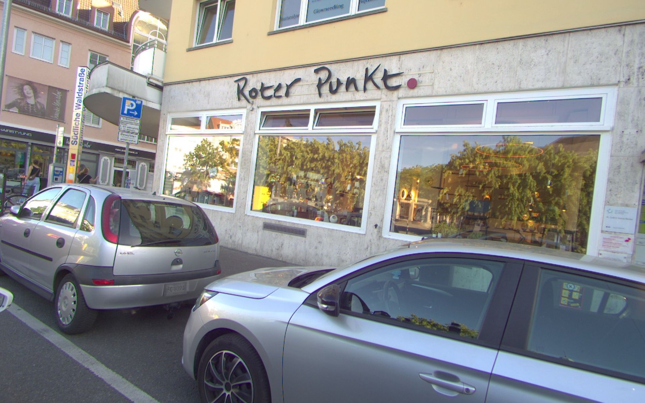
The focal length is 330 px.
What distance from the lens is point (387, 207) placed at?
21.1 feet

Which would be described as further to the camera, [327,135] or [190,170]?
[190,170]

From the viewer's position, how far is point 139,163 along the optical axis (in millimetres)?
25390

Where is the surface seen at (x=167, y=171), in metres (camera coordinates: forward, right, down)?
(10.20, -4.80, -1.16)

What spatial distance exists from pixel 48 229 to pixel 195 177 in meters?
6.76

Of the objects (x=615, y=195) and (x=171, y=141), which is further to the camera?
(x=171, y=141)

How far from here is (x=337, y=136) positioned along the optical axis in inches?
276

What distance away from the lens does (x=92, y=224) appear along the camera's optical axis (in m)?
3.25

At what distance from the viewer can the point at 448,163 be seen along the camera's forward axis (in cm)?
1454

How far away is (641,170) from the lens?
4.56m

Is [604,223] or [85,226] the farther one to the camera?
[604,223]

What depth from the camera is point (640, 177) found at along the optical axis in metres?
4.58

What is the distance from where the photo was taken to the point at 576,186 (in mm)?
8028

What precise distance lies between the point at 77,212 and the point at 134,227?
576 mm

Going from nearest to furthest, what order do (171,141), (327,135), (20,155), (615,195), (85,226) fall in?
(85,226) → (615,195) → (327,135) → (171,141) → (20,155)

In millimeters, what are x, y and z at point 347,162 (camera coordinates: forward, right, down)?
(12488, 898, -1761)

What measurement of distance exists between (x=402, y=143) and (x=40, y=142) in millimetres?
25428

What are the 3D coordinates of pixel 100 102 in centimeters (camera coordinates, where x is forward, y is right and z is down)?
(1029, -693, -321)

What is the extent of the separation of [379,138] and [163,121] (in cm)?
710

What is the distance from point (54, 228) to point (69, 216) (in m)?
0.22

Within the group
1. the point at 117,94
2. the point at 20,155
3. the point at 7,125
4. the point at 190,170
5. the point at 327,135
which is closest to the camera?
the point at 327,135

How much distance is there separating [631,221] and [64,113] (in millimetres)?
28924

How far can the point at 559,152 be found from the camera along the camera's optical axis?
10981 millimetres
